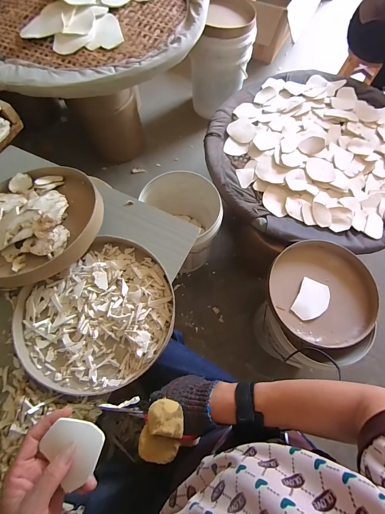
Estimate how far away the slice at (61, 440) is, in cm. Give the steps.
Endpoints: (57, 419), (92, 477)
Actual span: about 7.5 cm
Span in the image = sqrt((92 - 57)^2 + (477 - 419)^2) = 68 px
Focal length: about 250 px
Depth = focal length * actual span / span in the image = 250 * 7.5 / 68 = 27.6 cm
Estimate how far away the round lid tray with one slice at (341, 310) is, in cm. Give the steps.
Endpoints: (268, 294), (378, 294)
Actual span: about 31.2 cm
Span in the image = 378 - 268 = 110 px
Depth = focal length * actual span / span in the image = 250 * 31.2 / 110 = 70.9 cm
